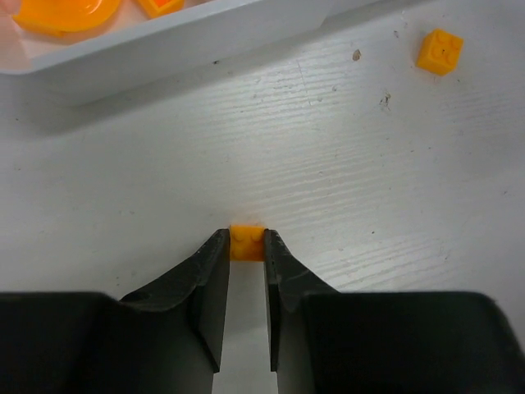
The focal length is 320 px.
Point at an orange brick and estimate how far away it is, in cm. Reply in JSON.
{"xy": [247, 244], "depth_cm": 15.1}
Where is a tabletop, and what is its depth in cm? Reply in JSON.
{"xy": [369, 189], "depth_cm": 16.3}
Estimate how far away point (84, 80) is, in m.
0.121
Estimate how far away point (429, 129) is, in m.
0.167
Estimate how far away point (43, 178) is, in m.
0.143
